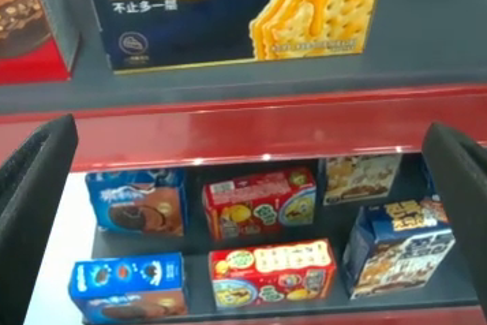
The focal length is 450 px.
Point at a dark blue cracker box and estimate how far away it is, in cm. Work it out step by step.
Pixel: (124, 290)
Endpoints: (70, 294), (183, 285)
Size in pixels = √((183 - 70)² + (294 - 285)²) = 113 px
Physical size ≈ 12.4 cm
Distance = focal length × physical size / size in pixels = 450 × 12.4 / 113 = 49.4 cm
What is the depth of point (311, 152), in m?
0.26
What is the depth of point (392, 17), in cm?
27.4
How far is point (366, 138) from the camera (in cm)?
25.9
